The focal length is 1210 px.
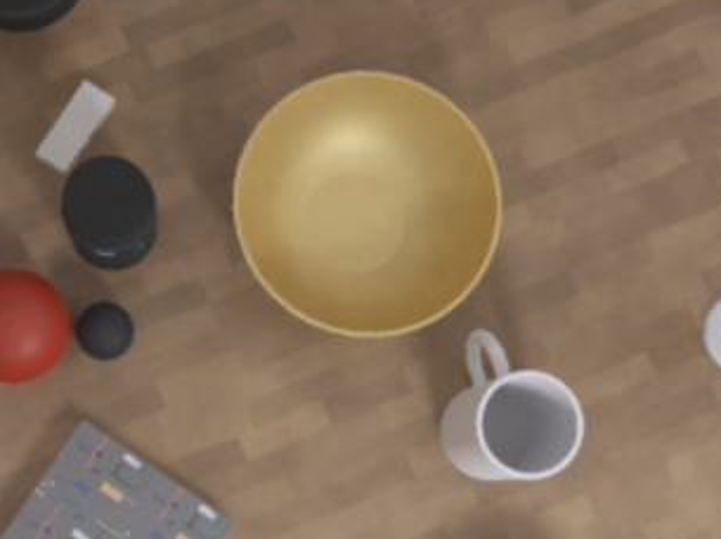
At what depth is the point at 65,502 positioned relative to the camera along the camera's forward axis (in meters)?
0.844

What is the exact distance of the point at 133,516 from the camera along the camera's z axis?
33.46 inches

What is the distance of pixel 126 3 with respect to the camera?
0.934 meters

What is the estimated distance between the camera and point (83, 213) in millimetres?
805

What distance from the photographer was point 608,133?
976 mm

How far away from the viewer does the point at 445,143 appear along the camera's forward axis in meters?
0.915

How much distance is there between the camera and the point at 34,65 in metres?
0.915

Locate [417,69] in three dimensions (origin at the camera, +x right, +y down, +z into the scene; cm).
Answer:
(4.2, -15.2, 96.1)

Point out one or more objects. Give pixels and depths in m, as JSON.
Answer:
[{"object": "ball", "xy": [105, 332], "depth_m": 0.845}, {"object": "bowl", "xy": [367, 204], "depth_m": 0.932}]

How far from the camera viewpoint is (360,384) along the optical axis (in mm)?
911
